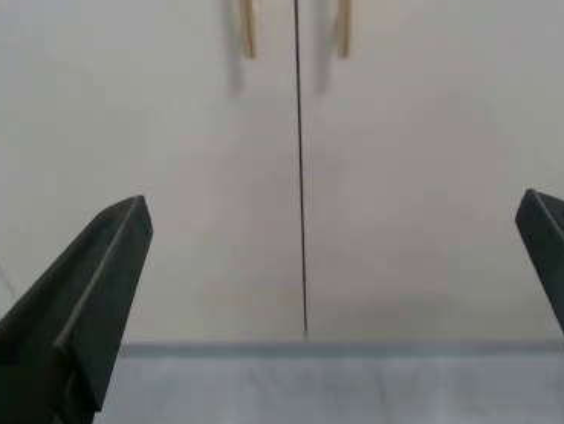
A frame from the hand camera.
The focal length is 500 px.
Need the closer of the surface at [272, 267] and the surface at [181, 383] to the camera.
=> the surface at [272, 267]
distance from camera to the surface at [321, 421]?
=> around 31.2 inches
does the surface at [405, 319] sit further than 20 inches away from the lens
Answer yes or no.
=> yes
